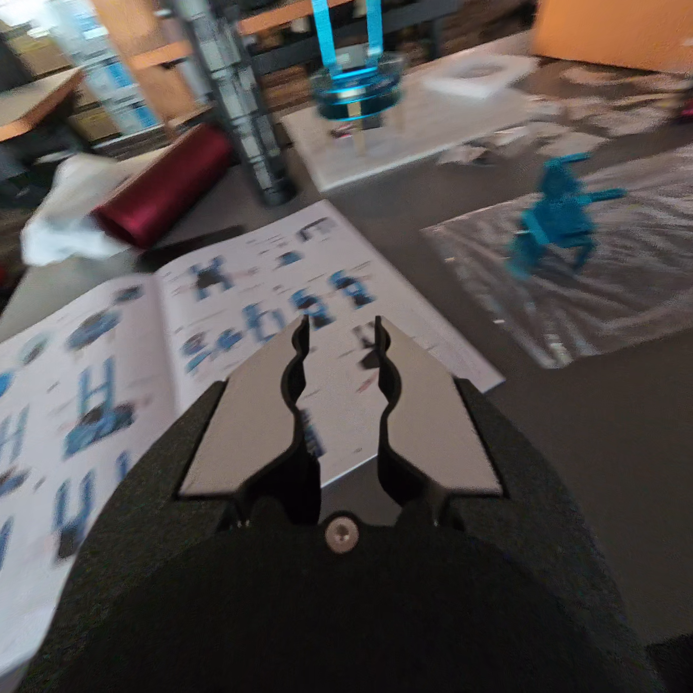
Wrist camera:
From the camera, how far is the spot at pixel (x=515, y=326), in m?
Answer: 0.210m
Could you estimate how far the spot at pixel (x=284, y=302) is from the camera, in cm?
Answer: 26.4cm
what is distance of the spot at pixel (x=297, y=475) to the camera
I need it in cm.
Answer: 7.4cm
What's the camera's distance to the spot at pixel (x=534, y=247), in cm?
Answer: 23.1cm
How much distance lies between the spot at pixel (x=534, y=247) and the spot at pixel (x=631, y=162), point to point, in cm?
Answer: 17.4cm
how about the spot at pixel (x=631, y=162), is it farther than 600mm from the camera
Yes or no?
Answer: no
